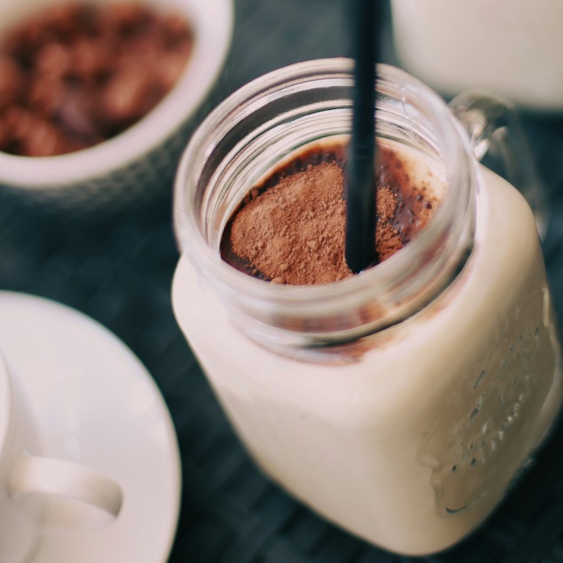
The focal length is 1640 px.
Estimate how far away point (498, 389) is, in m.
0.41
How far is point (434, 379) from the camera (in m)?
0.38
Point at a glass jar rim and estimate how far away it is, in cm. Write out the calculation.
Location: (340, 288)
Endpoints: (174, 206), (473, 192)
Apparent size = √((473 − 174)² + (206 − 192)²) = 299 px
True size ≈ 6.9 cm
Distance from the camera = focal length × true size / apparent size = 1640 × 6.9 / 299 = 37.8 cm
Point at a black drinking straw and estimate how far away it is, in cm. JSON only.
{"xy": [362, 33], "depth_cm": 37.3}
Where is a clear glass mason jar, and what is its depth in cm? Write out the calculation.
Location: (379, 337)
Endpoints: (295, 68), (450, 543)
Apparent size = √((450 − 295)² + (543 − 68)²) = 500 px
True size ≈ 12.1 cm
Distance from the camera = focal length × true size / apparent size = 1640 × 12.1 / 500 = 39.7 cm
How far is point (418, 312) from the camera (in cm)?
38.2
